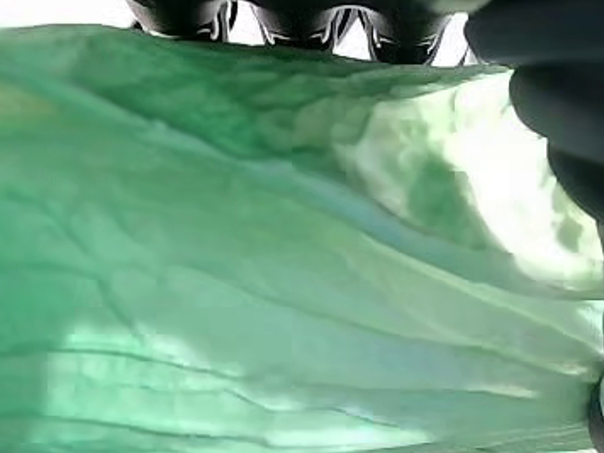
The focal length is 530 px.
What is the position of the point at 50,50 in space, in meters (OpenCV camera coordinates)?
(-0.053, -0.037, 0.126)

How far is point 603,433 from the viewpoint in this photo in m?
0.101

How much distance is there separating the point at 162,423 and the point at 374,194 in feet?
0.224

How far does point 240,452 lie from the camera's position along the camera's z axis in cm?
11.2

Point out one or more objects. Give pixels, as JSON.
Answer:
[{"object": "crinkled leaves", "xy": [178, 323]}]

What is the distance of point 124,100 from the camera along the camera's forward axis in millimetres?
124

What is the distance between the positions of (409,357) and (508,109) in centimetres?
5.9

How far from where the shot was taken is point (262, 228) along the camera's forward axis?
11.9 centimetres

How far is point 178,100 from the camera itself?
12.1 centimetres

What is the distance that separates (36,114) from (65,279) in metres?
0.038

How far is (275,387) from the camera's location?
113 mm

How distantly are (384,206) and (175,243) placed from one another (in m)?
0.048

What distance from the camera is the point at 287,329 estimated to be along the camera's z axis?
116mm

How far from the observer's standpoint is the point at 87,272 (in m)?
0.129

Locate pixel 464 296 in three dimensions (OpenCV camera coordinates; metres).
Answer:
(0.035, 0.015, 0.111)
